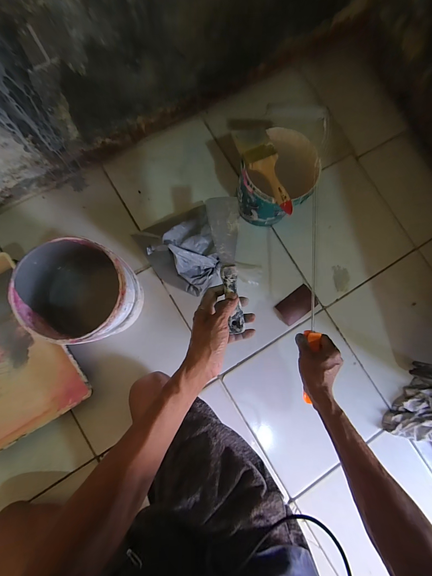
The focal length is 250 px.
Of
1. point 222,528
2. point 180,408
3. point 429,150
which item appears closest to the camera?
point 180,408

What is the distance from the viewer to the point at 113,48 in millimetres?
449

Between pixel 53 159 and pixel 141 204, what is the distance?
0.214m

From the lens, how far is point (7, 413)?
0.546 metres

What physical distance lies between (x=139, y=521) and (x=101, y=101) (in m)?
0.791

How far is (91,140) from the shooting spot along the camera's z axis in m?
0.590

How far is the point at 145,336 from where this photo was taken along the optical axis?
622mm

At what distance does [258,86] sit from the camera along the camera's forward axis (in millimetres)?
716

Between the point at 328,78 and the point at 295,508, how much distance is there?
115.4cm

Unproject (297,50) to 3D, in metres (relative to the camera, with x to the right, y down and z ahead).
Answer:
(0.225, -0.658, 0.688)

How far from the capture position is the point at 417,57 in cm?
63.2

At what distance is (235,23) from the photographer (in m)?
0.515

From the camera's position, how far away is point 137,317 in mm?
618

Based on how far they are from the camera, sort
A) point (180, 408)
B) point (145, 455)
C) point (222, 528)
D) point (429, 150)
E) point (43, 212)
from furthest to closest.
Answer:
1. point (429, 150)
2. point (43, 212)
3. point (222, 528)
4. point (180, 408)
5. point (145, 455)

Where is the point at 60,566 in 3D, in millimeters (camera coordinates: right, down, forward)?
(-130, 233, 208)

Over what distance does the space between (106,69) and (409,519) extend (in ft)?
2.775

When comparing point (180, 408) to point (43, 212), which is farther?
point (43, 212)

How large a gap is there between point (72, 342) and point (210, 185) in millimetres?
512

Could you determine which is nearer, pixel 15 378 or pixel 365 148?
pixel 15 378

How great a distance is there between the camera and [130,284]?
1.692 feet

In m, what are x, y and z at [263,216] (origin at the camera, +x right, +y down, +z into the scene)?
(0.112, -0.169, 0.588)

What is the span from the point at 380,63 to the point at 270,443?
1.090m
